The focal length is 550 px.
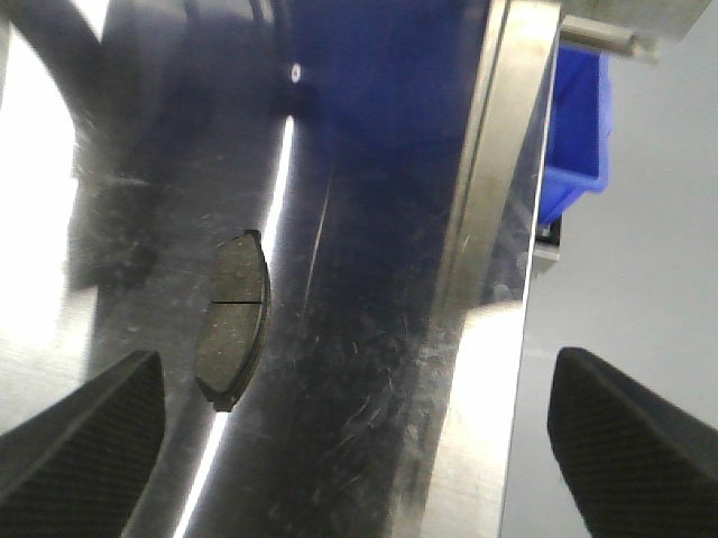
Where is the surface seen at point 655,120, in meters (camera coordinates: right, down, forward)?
(0.753, -0.329, 1.422)

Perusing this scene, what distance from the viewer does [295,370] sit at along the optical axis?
333 millimetres

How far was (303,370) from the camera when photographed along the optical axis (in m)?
0.333

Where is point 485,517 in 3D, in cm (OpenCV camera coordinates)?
(6.6, 14.0, 29.2)

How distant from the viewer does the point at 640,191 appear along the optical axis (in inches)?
52.19

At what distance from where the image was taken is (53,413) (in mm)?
86

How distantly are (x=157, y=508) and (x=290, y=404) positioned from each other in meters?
0.089

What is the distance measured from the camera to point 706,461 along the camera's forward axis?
7.2 cm

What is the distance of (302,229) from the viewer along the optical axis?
1.253 ft

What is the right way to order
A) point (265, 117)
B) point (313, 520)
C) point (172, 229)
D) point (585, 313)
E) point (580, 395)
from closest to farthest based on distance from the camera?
point (580, 395), point (313, 520), point (172, 229), point (265, 117), point (585, 313)

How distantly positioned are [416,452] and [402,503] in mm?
27

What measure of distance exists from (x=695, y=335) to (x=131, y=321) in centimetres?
117.8

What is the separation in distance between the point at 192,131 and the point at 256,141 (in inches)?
1.99

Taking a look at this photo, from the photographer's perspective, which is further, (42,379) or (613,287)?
(613,287)

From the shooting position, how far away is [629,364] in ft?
3.718

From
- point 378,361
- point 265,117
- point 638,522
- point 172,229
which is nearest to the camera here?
point 638,522

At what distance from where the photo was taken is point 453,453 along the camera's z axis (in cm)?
30.6

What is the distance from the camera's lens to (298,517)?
29.6cm

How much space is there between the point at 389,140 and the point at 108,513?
36.8 cm

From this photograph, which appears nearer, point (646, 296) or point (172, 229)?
point (172, 229)

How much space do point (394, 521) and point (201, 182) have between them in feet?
0.846

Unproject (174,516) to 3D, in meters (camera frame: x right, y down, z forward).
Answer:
(-0.084, 0.122, 0.257)

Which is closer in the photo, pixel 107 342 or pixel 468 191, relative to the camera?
pixel 107 342
